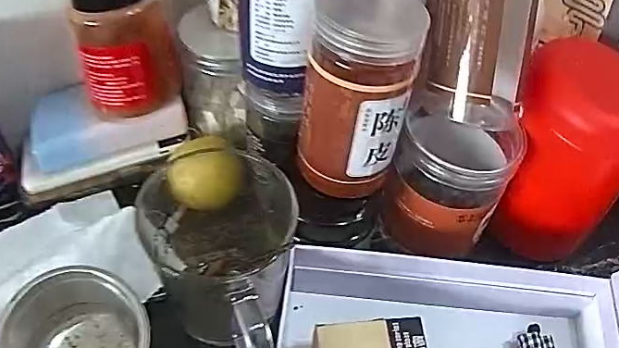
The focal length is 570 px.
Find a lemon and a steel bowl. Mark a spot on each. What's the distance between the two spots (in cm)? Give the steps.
Lemon: at (204, 174), depth ≈ 38.8 cm
Steel bowl: at (72, 341), depth ≈ 37.0 cm
Offset across the image ≈ 14.6 cm
Depth offset = 38.8 - 37.0 = 1.8 cm
Distance = √(offset across the image² + depth offset²) = √(14.6² + 1.8²) = 14.7 cm
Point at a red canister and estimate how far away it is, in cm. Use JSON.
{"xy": [578, 143], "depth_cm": 31.6}
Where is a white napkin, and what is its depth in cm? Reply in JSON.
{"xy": [53, 248], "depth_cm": 39.2}
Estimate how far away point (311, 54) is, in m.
0.279
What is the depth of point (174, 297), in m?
0.320
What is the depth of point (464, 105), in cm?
30.3
